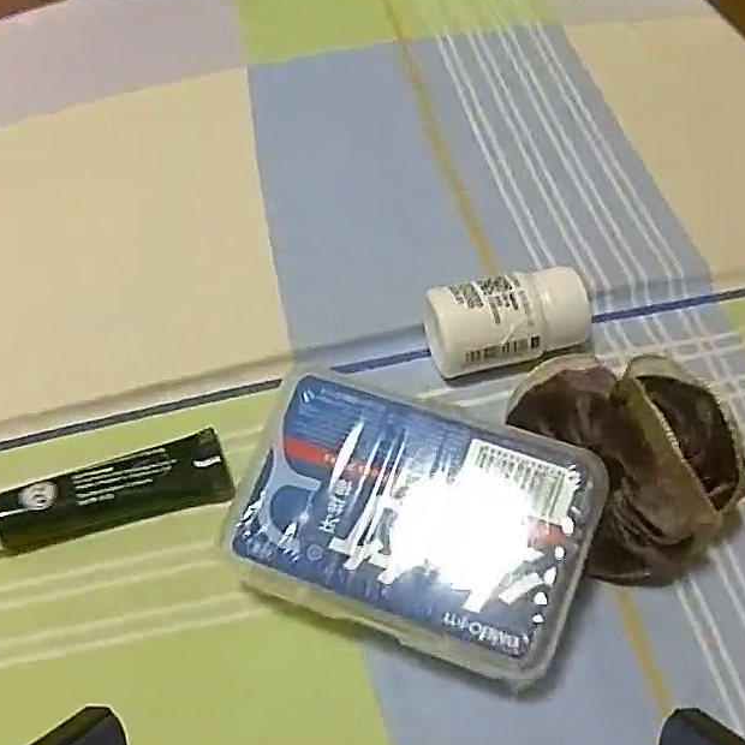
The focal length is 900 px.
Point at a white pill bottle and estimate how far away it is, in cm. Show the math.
Pixel: (502, 320)
Opposite edges: (427, 336), (590, 300)
Apparent size = sqrt((590 - 427)^2 + (336 - 300)^2) = 167 px
Physical size: about 5.2 cm
Distance = focal length * physical size / apparent size = 900 * 5.2 / 167 = 28.0 cm
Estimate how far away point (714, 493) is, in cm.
21.5
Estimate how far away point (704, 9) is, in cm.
38.7
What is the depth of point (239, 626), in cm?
23.5
